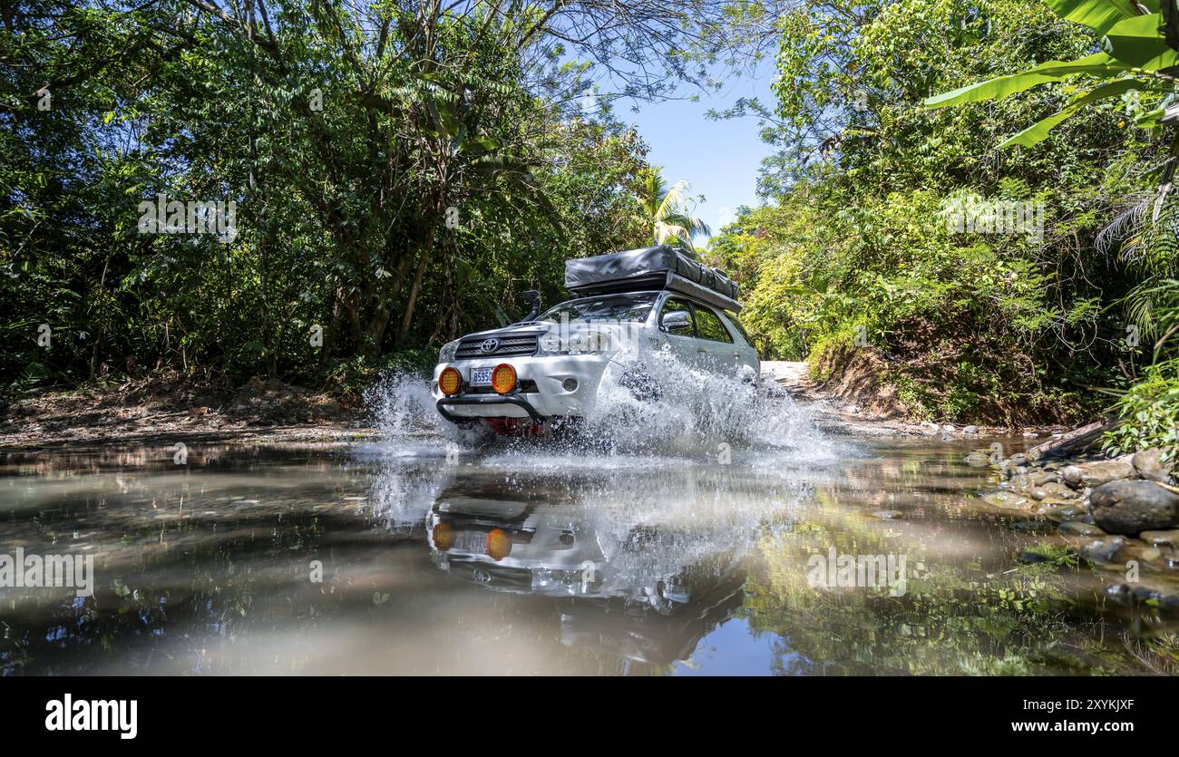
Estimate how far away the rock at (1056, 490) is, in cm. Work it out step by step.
Edges: (1030, 492), (1076, 492)
Physical size: about 30.4 cm
Size in pixels = 1076 - 1030 = 46 px
Focal length: about 590 px
Depth = focal length * physical size / size in pixels = 590 * 30.4 / 46 = 389.9 cm
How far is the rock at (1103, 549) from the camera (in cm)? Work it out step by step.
Edges: (1079, 552), (1126, 548)
Physical size: about 21.2 cm
Size in pixels = sqrt((1126 - 1079)^2 + (552 - 548)^2) = 47 px
Depth = focal length * physical size / size in pixels = 590 * 21.2 / 47 = 266.1 cm
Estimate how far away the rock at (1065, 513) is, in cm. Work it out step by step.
Edges: (1037, 512), (1087, 512)
Physical size: about 29.3 cm
Size in pixels = 1087 - 1037 = 50 px
Depth = focal length * physical size / size in pixels = 590 * 29.3 / 50 = 345.7 cm
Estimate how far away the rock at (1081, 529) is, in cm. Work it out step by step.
Edges: (1058, 527), (1105, 532)
Physical size: about 24.6 cm
Size in pixels = sqrt((1105 - 1058)^2 + (532 - 527)^2) = 47 px
Depth = focal length * physical size / size in pixels = 590 * 24.6 / 47 = 308.8 cm
